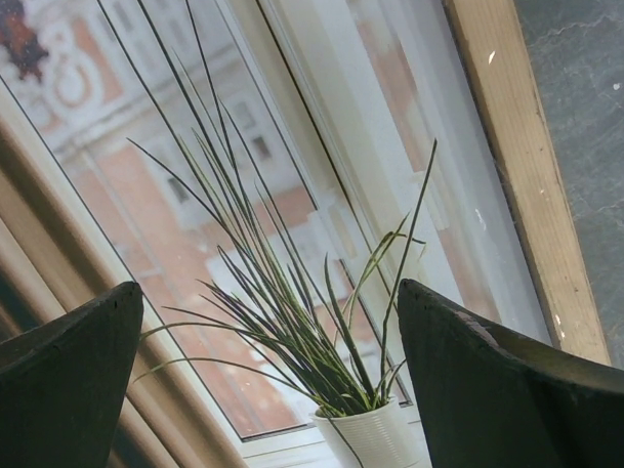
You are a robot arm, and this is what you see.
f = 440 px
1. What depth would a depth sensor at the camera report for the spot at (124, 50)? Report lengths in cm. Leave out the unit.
16.9
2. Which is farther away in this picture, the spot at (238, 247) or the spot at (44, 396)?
spot at (238, 247)
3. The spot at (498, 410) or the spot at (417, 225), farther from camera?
spot at (417, 225)
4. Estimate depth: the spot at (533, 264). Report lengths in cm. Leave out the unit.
18.2
